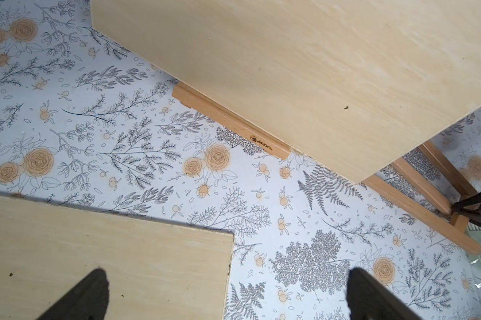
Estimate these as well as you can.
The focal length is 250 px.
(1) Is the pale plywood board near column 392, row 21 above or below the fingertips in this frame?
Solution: The pale plywood board near column 392, row 21 appears above the fingertips in the frame.
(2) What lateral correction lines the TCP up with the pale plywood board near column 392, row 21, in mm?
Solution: 152 mm right, approximately.
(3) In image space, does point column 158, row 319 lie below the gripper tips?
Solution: Yes.
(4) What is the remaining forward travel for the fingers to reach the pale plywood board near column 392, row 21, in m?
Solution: About 0.182 m.
